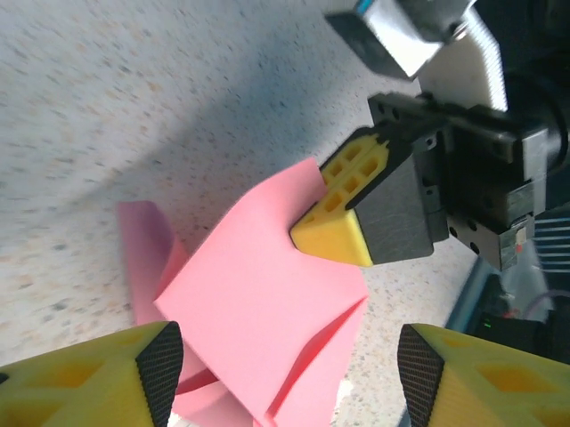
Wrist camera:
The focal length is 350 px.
Query: What is the lateral distance, with direction, from the gripper tips to the paper at (268, 313)?
Result: left 1 cm
Query: Along the line the hand is pointing, how far ahead of the fingertips does the paper at (268, 313) lie?
Result: 7 cm
